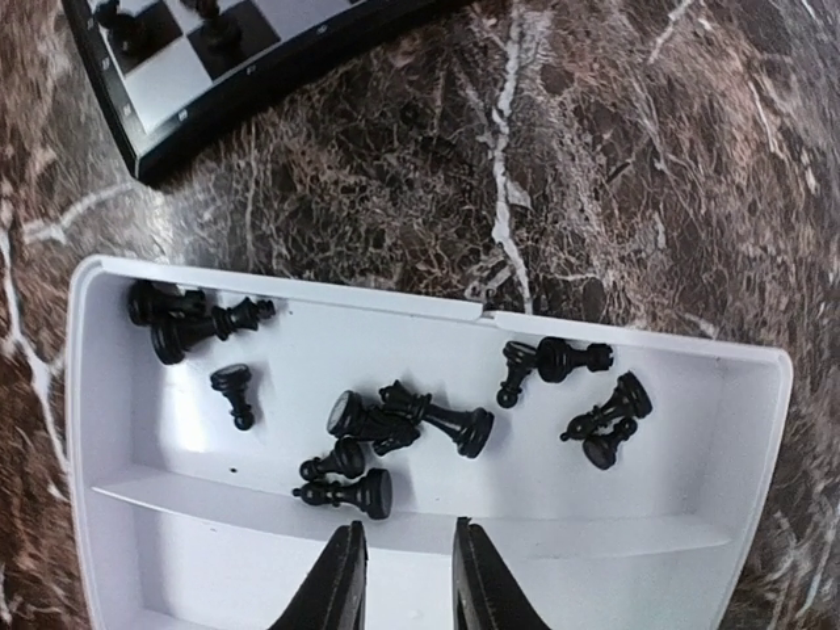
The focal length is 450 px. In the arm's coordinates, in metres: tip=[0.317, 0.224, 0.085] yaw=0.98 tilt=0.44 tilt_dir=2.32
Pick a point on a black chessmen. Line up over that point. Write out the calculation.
Black chessmen: pixel (372, 495)
Going straight down, the gripper lands at: (390, 453)
Error right in the picture ≈ -0.007 m
Error up in the picture ≈ -0.014 m
Picture right, in the arm's axes = (cos(yaw), sin(yaw)) = (cos(0.98), sin(0.98)) = (0.557, 0.830)
Picture up, in the arm's axes = (-sin(yaw), cos(yaw)) = (-0.830, 0.557)
Move = error right × picture right + error up × picture up = -0.007 × (0.557, 0.830) + (-0.014) × (-0.830, 0.557) = (0.008, -0.014) m
Goal = tip + move = (0.317, 0.224) + (0.008, -0.014) = (0.325, 0.210) m
Length of the move = √(0.008² + (-0.014)²) = 0.016 m
Already lined up (within 0.02 m)? 0.016 < 0.02, so yes
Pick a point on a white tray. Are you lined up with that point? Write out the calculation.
White tray: pixel (193, 544)
Going straight down, the gripper lands at: (390, 453)
Error right in the picture ≈ -0.086 m
Error up in the picture ≈ -0.047 m
Picture right, in the arm's axes = (cos(yaw), sin(yaw)) = (cos(0.98), sin(0.98)) = (0.557, 0.830)
Picture up, in the arm's axes = (-sin(yaw), cos(yaw)) = (-0.830, 0.557)
Move = error right × picture right + error up × picture up = -0.086 × (0.557, 0.830) + (-0.047) × (-0.830, 0.557) = (-0.009, -0.098) m
Goal = tip + move = (0.317, 0.224) + (-0.009, -0.098) = (0.308, 0.126) m
Length of the move = √((-0.009)² + (-0.098)²) = 0.098 m
Lined up (within 0.02 m)? 0.098 ≥ 0.02, so no
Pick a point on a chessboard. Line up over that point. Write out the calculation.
Chessboard: pixel (179, 68)
Going straight down, the gripper lands at: (390, 453)
Error right in the picture ≈ -0.086 m
Error up in the picture ≈ 0.151 m
Picture right, in the arm's axes = (cos(yaw), sin(yaw)) = (cos(0.98), sin(0.98)) = (0.557, 0.830)
Picture up, in the arm's axes = (-sin(yaw), cos(yaw)) = (-0.830, 0.557)
Move = error right × picture right + error up × picture up = -0.086 × (0.557, 0.830) + 0.151 × (-0.830, 0.557) = (-0.173, 0.013) m
Goal = tip + move = (0.317, 0.224) + (-0.173, 0.013) = (0.144, 0.237) m
Length of the move = √((-0.173)² + 0.013²) = 0.173 m
Already lined up (within 0.02 m)? 0.173 ≥ 0.02, so no
